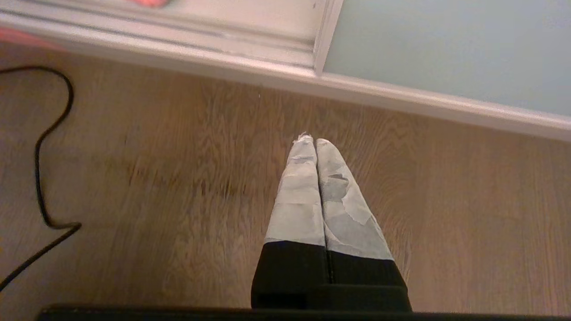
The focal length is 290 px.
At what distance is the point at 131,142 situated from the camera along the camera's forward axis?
68.9cm

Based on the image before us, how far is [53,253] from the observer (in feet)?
2.038

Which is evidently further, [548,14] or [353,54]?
[353,54]

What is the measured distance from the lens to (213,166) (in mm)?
689

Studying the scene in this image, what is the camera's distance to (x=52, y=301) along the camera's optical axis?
1.887 ft

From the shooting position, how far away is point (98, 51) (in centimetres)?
71.3

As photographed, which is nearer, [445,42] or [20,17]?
[445,42]

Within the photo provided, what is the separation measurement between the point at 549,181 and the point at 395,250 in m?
0.457

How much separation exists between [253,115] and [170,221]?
319mm

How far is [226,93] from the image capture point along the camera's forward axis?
0.734m

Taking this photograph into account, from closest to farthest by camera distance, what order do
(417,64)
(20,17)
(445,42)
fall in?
1. (445,42)
2. (417,64)
3. (20,17)

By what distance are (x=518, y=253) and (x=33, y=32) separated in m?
1.279

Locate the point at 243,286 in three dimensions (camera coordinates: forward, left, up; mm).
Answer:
(630, 97, -277)

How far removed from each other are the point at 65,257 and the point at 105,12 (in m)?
0.574

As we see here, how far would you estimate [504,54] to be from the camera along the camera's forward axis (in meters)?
0.509

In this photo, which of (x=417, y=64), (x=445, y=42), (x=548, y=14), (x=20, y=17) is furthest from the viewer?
(x=20, y=17)

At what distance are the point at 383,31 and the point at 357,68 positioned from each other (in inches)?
4.94

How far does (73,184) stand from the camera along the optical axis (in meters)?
0.657

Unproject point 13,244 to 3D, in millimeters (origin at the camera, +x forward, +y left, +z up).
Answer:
(619, 598, -183)

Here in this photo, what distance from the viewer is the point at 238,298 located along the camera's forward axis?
62.4cm

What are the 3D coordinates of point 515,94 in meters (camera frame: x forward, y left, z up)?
(0.619, -0.494, 0.144)

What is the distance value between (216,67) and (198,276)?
0.490 meters

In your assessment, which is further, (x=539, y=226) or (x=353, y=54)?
(x=539, y=226)
